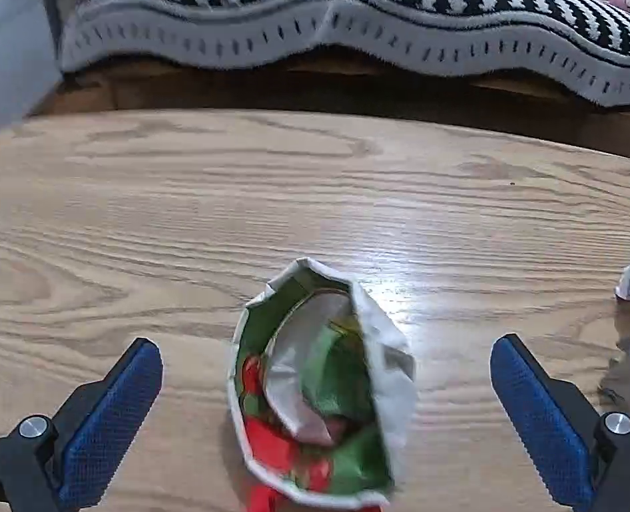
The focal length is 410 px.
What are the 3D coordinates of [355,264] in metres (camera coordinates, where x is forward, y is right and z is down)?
(0.231, 0.023, 0.005)

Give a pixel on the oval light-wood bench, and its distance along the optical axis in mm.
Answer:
(121, 220), 251 mm

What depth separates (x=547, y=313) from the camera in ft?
0.684

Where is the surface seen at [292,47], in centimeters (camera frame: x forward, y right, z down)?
(70.2, -4.3, -39.1)

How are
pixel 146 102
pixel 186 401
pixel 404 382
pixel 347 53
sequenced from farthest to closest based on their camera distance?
1. pixel 146 102
2. pixel 347 53
3. pixel 186 401
4. pixel 404 382

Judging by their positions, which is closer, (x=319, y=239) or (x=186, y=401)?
(x=186, y=401)

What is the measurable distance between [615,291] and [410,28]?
2.060 ft

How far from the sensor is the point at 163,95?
80.2cm

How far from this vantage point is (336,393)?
0.139 meters

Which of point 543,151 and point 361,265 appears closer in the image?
point 361,265

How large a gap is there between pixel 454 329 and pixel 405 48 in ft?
2.150

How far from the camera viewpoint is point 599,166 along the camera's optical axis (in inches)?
11.94

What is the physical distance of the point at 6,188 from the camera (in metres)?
0.273

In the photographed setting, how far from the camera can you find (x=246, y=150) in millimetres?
298

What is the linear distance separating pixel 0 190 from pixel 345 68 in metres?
0.641

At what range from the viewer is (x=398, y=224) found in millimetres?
253

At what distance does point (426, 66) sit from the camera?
71.1 centimetres

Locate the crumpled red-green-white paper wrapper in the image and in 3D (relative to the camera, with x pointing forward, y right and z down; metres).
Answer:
(321, 393), at (0.138, 0.002, 0.048)

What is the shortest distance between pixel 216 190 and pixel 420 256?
141mm
